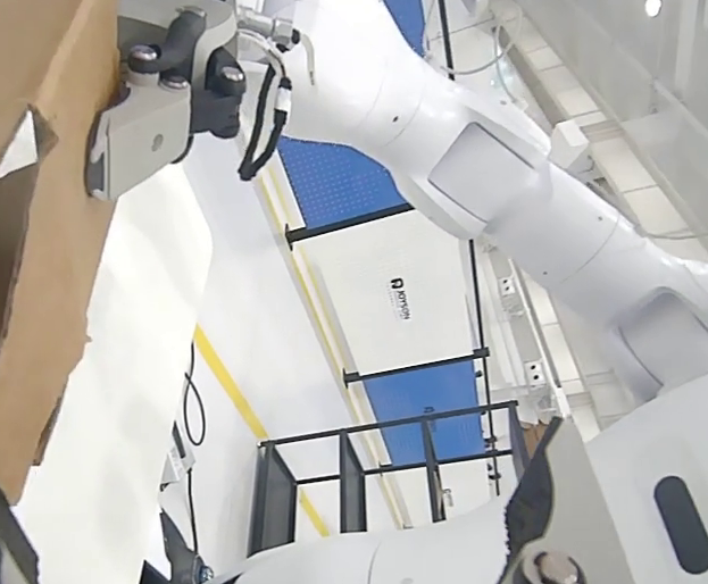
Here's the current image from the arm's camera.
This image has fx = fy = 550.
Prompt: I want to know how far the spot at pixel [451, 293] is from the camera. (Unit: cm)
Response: It's about 395.2 cm away.

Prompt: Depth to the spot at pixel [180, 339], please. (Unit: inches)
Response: Estimated at 23.3 in.

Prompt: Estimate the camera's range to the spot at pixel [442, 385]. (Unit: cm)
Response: The spot at pixel [442, 385] sits about 412.8 cm away.

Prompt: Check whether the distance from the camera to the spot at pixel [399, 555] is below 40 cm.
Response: no

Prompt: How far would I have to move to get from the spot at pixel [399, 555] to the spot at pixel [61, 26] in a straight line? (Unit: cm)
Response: It comes to 50.5 cm.

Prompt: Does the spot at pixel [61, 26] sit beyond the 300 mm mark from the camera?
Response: no

